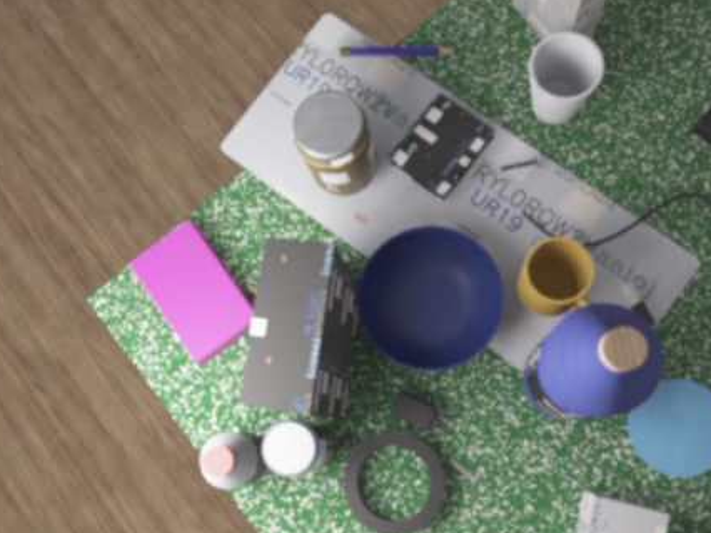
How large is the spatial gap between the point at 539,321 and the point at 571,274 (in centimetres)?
6.1

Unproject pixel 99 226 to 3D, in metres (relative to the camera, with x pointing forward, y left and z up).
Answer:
(1.883, 0.589, 0.091)

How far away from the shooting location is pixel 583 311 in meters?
0.639

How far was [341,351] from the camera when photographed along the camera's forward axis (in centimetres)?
82.0

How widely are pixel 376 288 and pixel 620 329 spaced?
359 mm

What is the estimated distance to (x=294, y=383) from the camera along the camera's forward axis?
2.275 ft

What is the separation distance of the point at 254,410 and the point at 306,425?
155 mm

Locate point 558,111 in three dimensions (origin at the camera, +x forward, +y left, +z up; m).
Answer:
(0.872, -0.215, 0.164)

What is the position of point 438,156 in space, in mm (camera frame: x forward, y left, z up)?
(900, -90, 120)

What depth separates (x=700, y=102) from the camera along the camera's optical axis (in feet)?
2.982

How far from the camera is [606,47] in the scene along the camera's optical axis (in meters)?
0.934

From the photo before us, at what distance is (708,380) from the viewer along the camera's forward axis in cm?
84.9

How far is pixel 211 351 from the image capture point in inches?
34.88

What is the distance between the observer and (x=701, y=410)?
2.758 feet

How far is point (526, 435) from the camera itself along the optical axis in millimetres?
860
